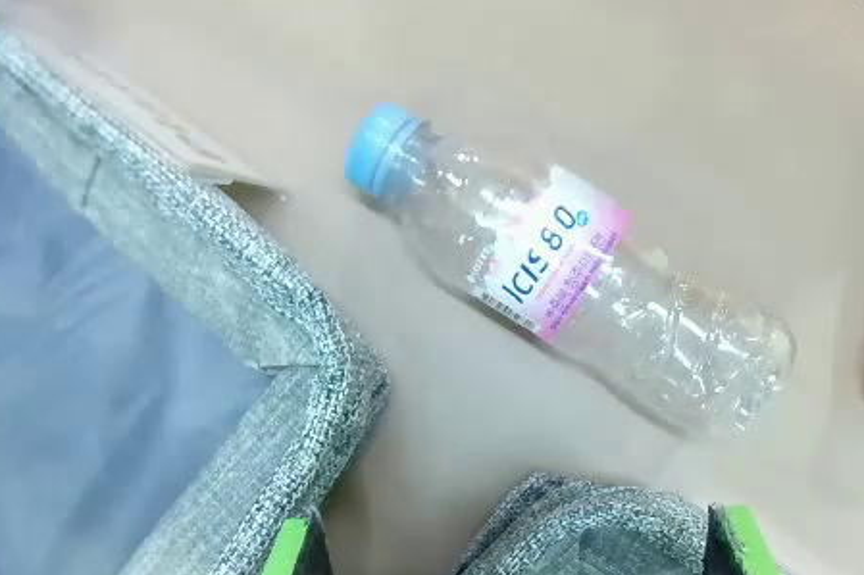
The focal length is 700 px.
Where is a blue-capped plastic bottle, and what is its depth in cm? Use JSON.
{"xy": [512, 231], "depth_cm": 23.9}
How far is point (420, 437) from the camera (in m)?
0.256
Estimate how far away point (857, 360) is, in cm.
28.7
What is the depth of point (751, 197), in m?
0.289
